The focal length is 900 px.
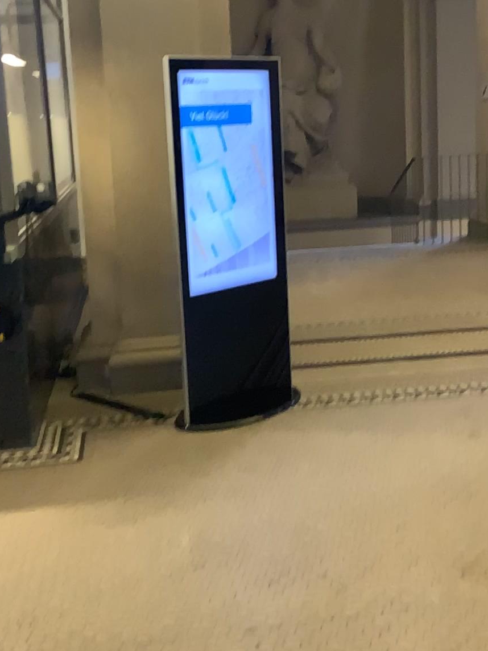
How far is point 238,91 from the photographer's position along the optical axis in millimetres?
4573

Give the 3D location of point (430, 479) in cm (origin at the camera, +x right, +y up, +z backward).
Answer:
(77, -63, -377)

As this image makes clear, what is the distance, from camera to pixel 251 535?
3.39 metres

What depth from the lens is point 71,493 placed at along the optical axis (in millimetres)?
3871

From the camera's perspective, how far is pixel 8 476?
4082 millimetres

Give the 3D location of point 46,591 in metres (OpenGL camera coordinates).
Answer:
(-0.65, -0.87, -3.10)

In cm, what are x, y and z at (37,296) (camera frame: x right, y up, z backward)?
(-99, 14, -439)

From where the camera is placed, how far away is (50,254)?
4346 mm

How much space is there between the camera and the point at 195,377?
4.49 metres

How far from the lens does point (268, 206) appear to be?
485 centimetres

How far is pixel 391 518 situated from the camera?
345 cm

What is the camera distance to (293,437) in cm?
435
